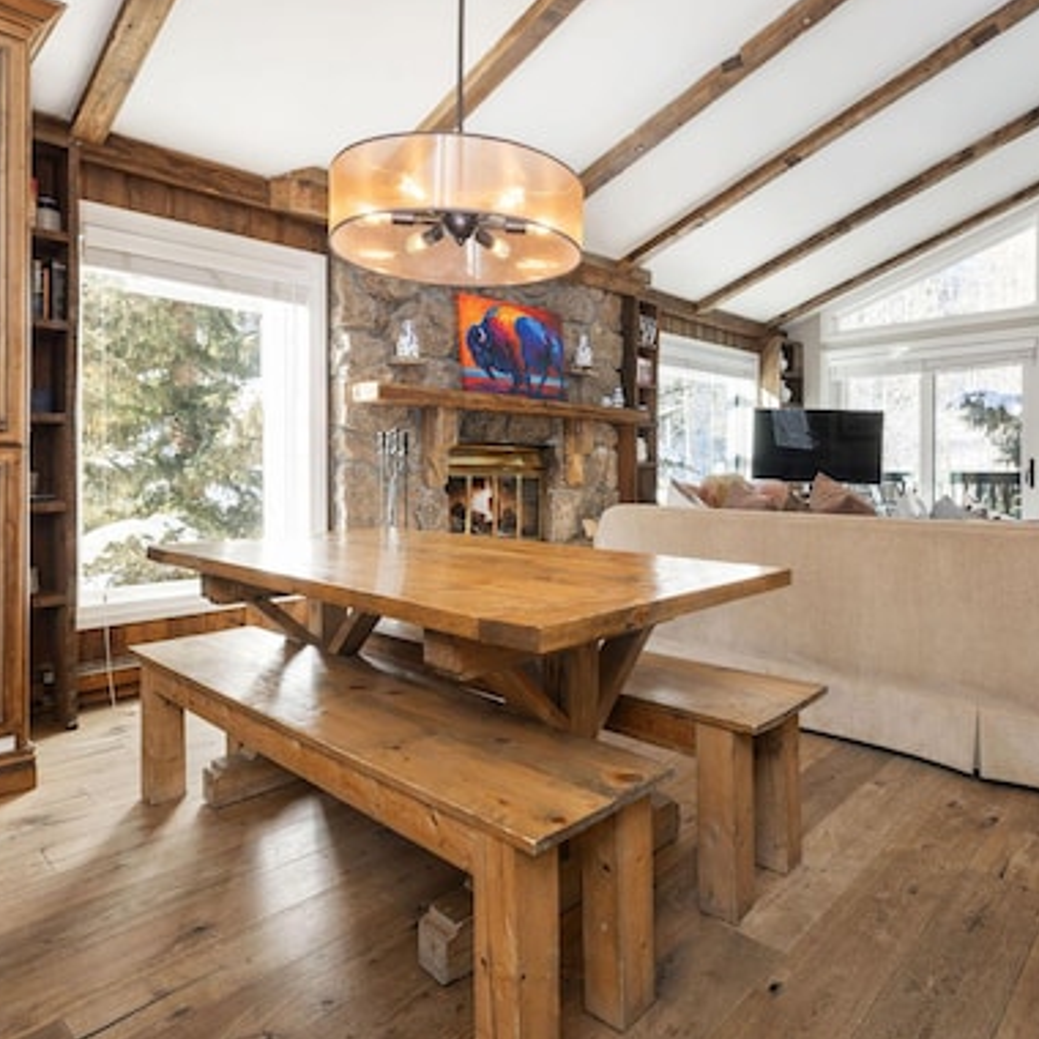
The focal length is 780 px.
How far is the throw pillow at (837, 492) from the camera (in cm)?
285.0
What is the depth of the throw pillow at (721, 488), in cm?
359.6
